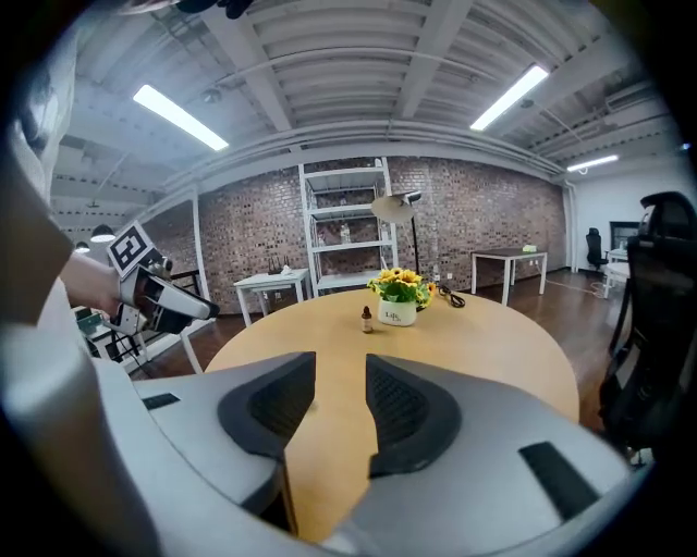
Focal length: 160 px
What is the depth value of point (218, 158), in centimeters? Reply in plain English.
The distance between the lens and point (218, 158) is 178.2 cm.
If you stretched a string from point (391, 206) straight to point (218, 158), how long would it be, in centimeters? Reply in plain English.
distance from point (391, 206) to point (218, 158) is roughly 280.1 cm
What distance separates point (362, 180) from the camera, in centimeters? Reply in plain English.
In camera coordinates, point (362, 180) has a depth of 199.9 cm.
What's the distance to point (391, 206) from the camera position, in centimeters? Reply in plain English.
From where the picture was taken, point (391, 206) is about 57.8 cm away.
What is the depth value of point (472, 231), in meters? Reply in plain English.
The camera is separated from point (472, 231) by 2.407 m.
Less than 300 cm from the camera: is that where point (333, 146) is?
Yes
